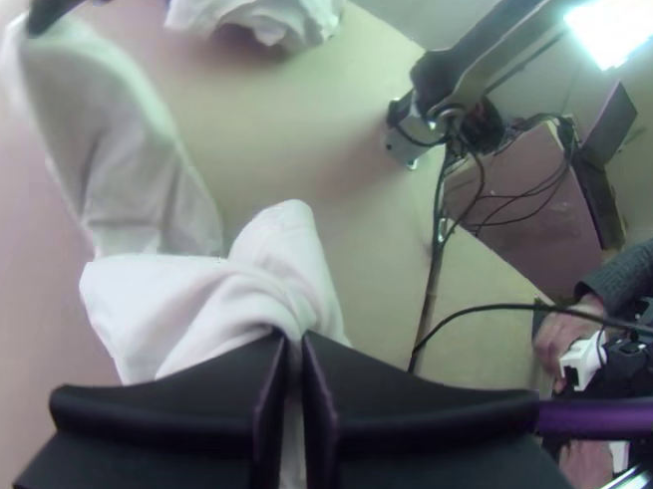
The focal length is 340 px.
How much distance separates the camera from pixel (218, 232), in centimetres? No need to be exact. ~30 cm.
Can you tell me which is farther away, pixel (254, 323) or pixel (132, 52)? Pixel (132, 52).
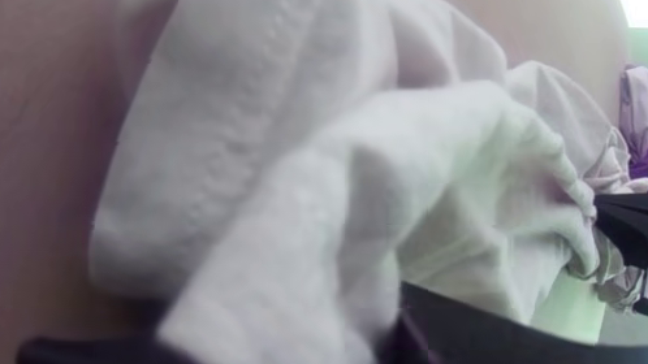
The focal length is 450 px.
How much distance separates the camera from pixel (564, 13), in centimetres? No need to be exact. ~30 cm.
